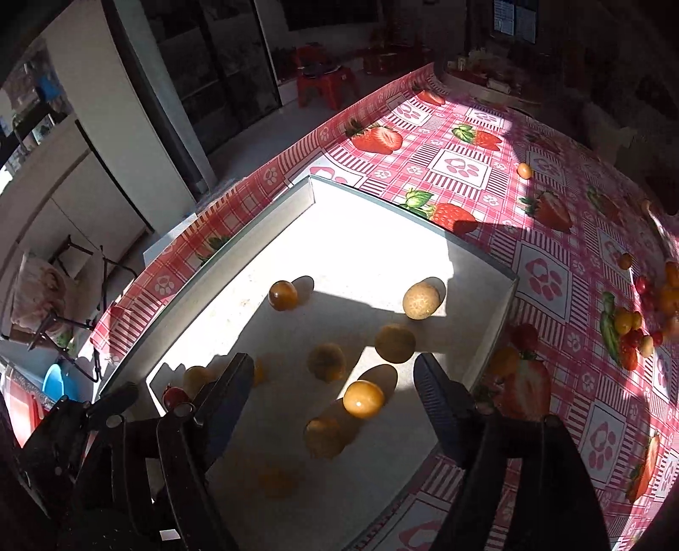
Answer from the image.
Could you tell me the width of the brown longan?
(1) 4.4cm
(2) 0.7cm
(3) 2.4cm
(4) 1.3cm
3
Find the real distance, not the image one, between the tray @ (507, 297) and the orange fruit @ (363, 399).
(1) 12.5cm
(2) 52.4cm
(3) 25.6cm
1
